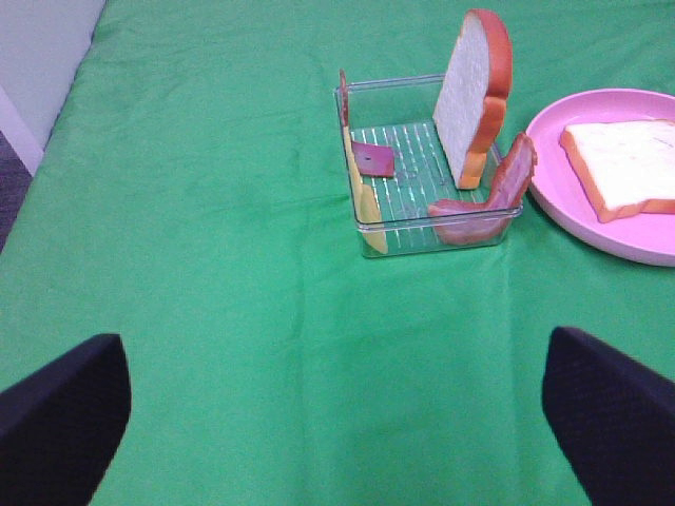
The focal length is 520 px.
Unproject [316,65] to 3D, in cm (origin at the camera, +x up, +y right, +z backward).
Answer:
(19.9, -2.2, -63.3)

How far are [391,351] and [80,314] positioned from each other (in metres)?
0.25

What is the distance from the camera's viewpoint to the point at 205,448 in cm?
35.2

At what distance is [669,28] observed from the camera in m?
0.65

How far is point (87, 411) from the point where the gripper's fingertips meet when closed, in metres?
0.05

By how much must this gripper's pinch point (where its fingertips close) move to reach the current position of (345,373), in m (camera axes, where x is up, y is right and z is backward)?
(-0.073, 0.007, -0.260)

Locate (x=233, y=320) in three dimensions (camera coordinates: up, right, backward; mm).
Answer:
(-72, -81, -413)

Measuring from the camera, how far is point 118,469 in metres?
0.35

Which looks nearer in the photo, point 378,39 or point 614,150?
point 614,150

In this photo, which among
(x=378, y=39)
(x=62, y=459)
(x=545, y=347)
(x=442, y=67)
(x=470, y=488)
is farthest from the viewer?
(x=378, y=39)

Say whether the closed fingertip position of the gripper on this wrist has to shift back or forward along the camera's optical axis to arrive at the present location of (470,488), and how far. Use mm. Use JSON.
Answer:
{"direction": "forward", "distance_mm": 209}

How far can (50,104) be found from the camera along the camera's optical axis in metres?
0.58

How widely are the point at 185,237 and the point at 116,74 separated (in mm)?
290

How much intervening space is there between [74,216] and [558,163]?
1.510 ft

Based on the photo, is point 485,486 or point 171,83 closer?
point 485,486

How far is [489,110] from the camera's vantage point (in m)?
0.42

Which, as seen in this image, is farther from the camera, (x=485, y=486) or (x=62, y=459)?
(x=485, y=486)

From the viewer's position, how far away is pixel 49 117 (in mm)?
578

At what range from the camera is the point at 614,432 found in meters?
0.10

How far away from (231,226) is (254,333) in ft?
0.38

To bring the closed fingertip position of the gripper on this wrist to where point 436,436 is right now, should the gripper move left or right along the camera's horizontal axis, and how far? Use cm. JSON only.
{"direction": "right", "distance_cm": 6.7}

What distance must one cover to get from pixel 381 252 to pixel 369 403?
0.13m

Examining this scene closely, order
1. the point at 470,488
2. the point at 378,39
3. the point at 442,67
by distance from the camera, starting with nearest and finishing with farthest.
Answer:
the point at 470,488 → the point at 442,67 → the point at 378,39

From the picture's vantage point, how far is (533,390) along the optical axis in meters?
0.37

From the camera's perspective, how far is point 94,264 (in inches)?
17.93

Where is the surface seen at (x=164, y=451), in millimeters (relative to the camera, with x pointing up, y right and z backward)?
(-149, -115, -352)
